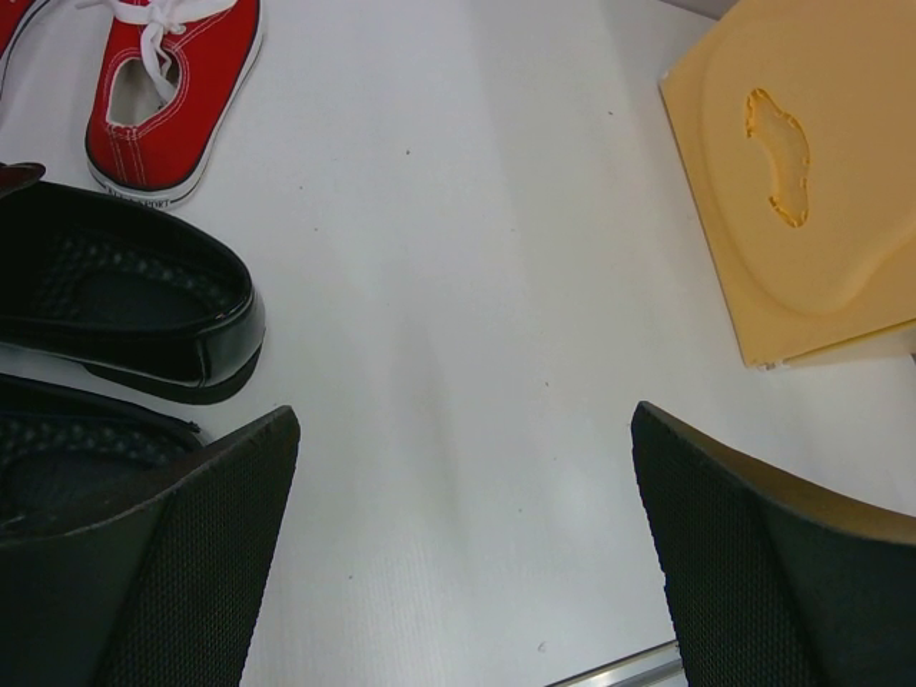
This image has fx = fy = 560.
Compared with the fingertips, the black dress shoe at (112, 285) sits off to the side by 19.3 centimeters to the left.
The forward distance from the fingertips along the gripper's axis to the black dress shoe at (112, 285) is 14.0 centimeters.
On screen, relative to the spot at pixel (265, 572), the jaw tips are higher.
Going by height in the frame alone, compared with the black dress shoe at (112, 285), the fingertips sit lower.
